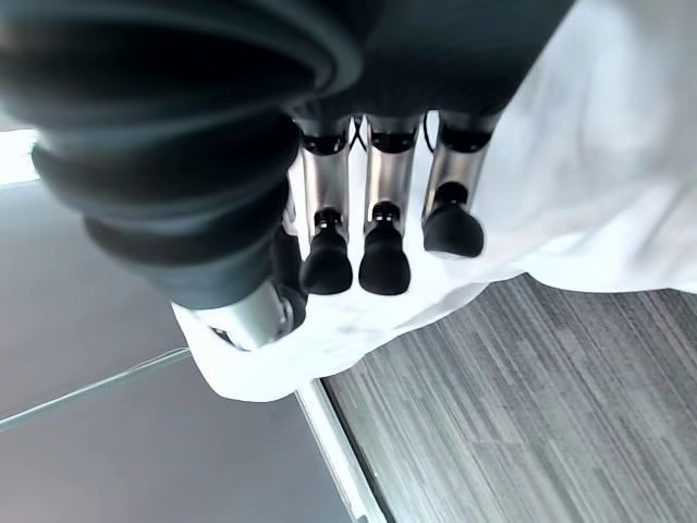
* **closer one (pixel (x=506, y=321), pixel (x=97, y=308)):** pixel (x=506, y=321)
* **pixel (x=379, y=415) z-depth:** 1095 mm
* **pixel (x=170, y=233) camera depth:** 60 mm
* **far object pixel (x=147, y=439) vs pixel (x=363, y=437):** pixel (x=363, y=437)
* **distance from camera to pixel (x=94, y=308):** 1032 mm
